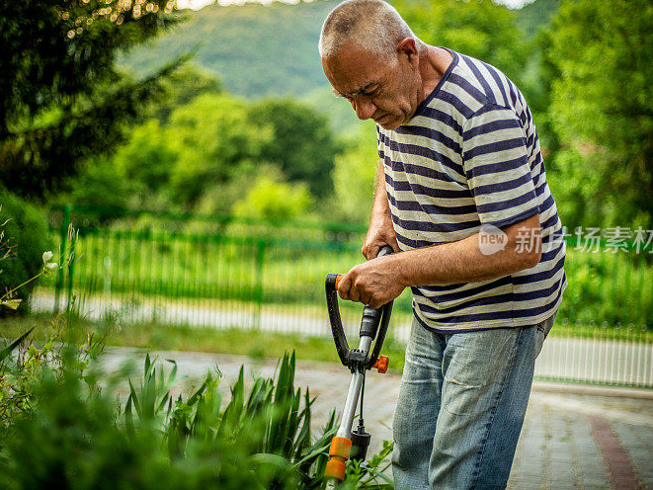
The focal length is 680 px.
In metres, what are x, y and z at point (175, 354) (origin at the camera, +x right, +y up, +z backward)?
(-1.97, -1.42, -8.88)

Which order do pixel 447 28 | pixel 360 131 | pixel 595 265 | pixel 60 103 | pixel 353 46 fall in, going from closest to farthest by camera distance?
pixel 353 46, pixel 60 103, pixel 595 265, pixel 447 28, pixel 360 131

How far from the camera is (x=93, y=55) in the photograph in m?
6.96

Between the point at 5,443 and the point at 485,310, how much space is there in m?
1.36

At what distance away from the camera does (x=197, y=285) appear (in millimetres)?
12112

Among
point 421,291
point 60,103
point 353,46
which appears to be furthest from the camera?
point 60,103

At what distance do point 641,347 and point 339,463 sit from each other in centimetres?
947

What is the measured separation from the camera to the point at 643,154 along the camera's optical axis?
16495 millimetres

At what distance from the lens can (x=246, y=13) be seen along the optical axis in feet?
98.2

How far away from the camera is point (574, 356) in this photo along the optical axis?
1036 centimetres

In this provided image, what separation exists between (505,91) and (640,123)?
52.4 feet

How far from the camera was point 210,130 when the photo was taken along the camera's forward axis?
43520 mm

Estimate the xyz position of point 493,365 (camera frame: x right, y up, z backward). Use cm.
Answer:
(49, -35, -204)

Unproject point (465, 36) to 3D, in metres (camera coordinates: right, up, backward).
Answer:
(5.10, 7.67, -25.26)

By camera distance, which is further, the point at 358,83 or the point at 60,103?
the point at 60,103

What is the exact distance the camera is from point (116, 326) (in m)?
2.29

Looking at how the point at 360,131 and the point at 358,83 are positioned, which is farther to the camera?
the point at 360,131

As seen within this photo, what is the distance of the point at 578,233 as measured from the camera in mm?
9574

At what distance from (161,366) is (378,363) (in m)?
1.05

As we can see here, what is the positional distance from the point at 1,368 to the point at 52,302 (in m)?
5.36

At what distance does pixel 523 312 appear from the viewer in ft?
6.75

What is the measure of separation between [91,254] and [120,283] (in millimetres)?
713

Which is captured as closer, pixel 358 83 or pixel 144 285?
pixel 358 83
